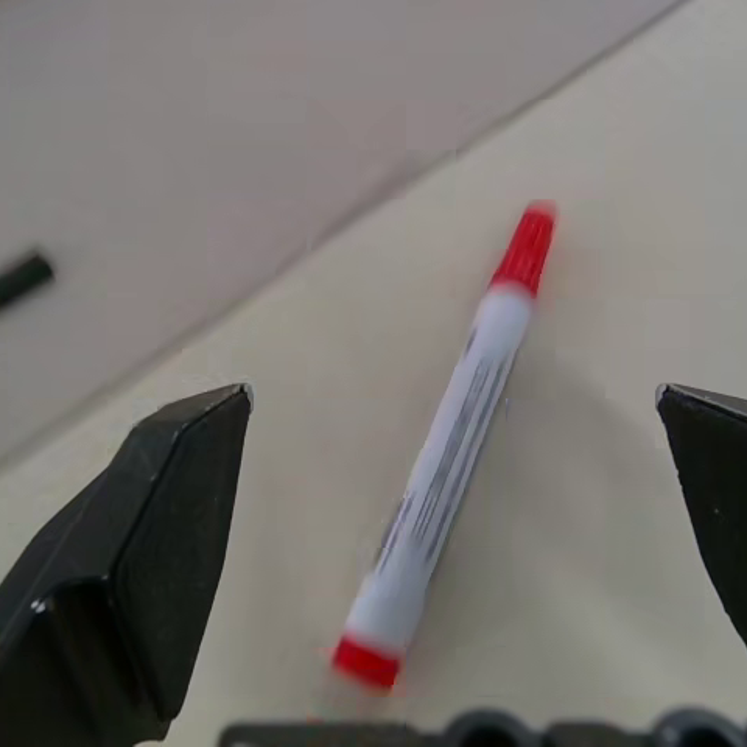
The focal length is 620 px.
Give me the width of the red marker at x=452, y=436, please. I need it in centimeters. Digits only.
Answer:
1.3
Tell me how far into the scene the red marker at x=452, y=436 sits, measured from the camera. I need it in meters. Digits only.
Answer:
0.149
